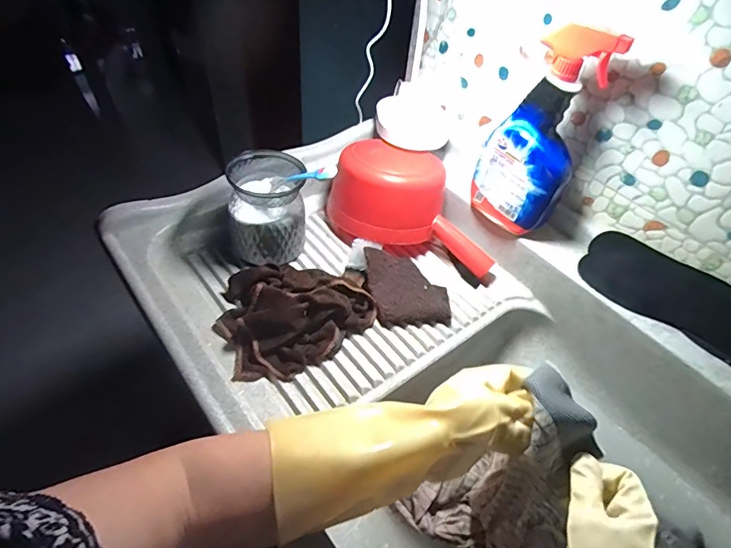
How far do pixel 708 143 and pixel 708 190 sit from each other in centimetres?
5.4

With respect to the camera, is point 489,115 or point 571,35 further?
point 489,115

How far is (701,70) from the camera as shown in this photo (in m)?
0.46

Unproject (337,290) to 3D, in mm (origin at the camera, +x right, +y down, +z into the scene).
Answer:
(-34, 20, 539)

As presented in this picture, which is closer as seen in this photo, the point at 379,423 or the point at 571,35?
the point at 379,423

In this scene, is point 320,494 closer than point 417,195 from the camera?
Yes

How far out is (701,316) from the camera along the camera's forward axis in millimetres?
530

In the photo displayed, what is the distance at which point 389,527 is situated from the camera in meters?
0.52

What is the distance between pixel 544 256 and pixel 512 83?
0.26 metres

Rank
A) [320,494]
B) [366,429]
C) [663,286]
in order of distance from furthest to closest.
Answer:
1. [663,286]
2. [366,429]
3. [320,494]

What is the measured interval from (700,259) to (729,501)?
0.998 feet

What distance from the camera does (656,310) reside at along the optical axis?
0.56 metres

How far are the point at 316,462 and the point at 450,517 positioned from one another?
262 mm

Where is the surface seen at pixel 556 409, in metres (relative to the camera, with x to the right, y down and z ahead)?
(0.180, 0.127, 0.407)

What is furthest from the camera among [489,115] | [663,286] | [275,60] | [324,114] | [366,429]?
[324,114]

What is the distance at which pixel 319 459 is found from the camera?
1.137 ft

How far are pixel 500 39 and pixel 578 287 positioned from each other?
0.37m

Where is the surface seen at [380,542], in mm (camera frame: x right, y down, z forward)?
(18, 311, 508)

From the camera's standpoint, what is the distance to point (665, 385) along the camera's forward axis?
1.823ft

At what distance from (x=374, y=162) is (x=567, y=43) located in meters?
0.28

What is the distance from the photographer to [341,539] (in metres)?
0.49

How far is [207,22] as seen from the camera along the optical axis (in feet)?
4.27

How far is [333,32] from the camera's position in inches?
53.81
